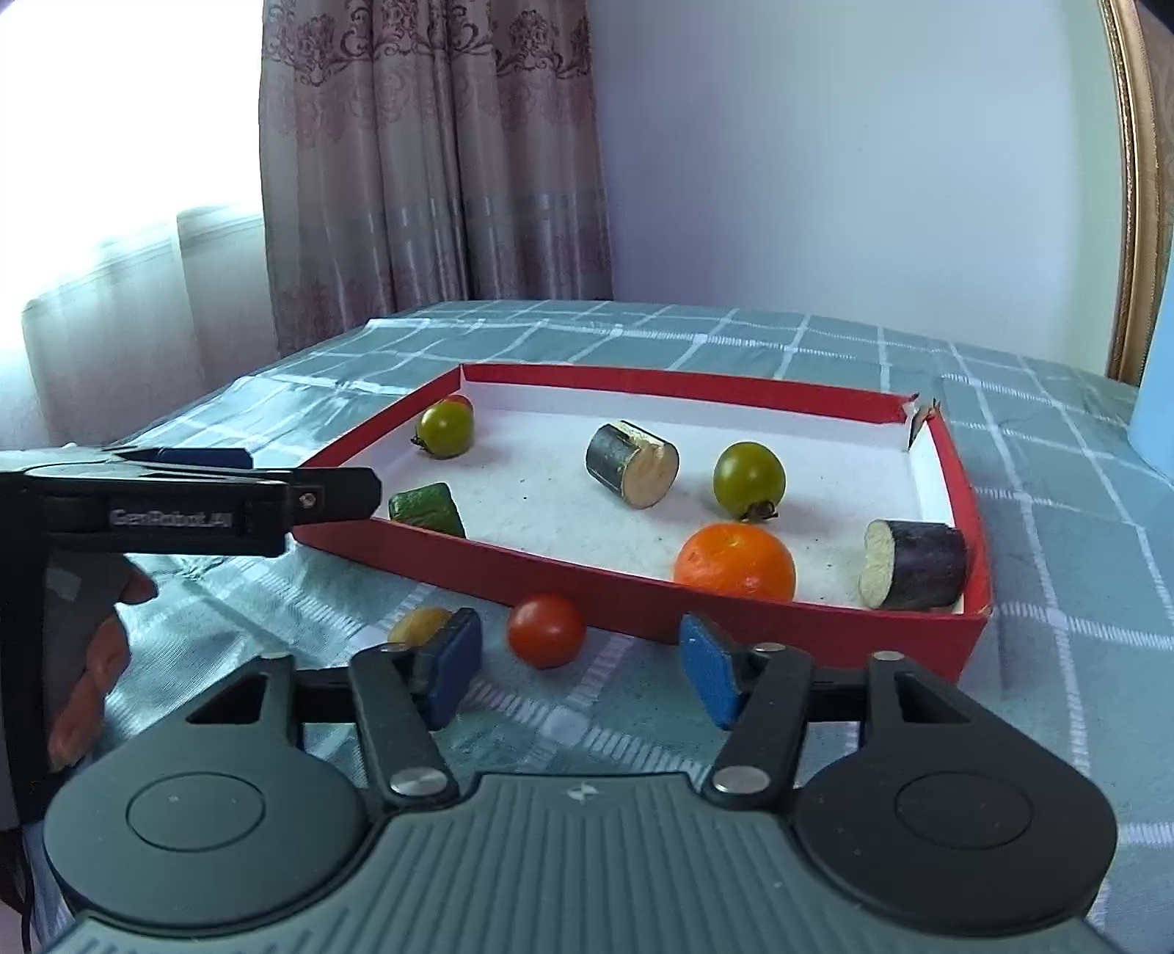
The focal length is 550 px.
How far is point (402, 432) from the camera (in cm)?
35.1
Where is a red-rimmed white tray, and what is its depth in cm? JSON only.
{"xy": [544, 528], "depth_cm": 26.7}
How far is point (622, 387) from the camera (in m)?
0.364
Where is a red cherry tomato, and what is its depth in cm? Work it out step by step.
Location: (544, 630)
Opposite edges: (507, 631), (585, 631)
Apparent span = 585 - 507 = 78 px
True span ≈ 2.7 cm
Depth = focal length × true span / apparent span = 550 × 2.7 / 78 = 19.0 cm
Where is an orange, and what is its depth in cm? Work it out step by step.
Location: (723, 558)
Opposite edges: (679, 553), (794, 565)
Apparent span = √((794 - 679)² + (565 - 553)²) = 116 px
True span ≈ 4.2 cm
Depth = focal length × true span / apparent span = 550 × 4.2 / 116 = 19.9 cm
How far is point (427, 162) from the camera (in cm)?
94.1
